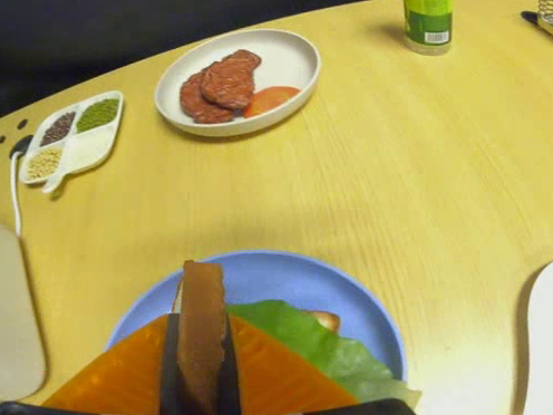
What depth does the camera see the blue plate at column 300, row 279 at in millimeters?
Answer: The camera is separated from the blue plate at column 300, row 279 by 259 mm.
Which is more close to camera, point column 207, row 144 or the wooden table at column 462, row 176?
Answer: Weighing point column 207, row 144 against the wooden table at column 462, row 176 for camera distance, the nearer is the wooden table at column 462, row 176.
Find the distance between point column 495, row 222 and the camera. [millimeters]
Answer: Point column 495, row 222 lies at roughly 264 mm from the camera.
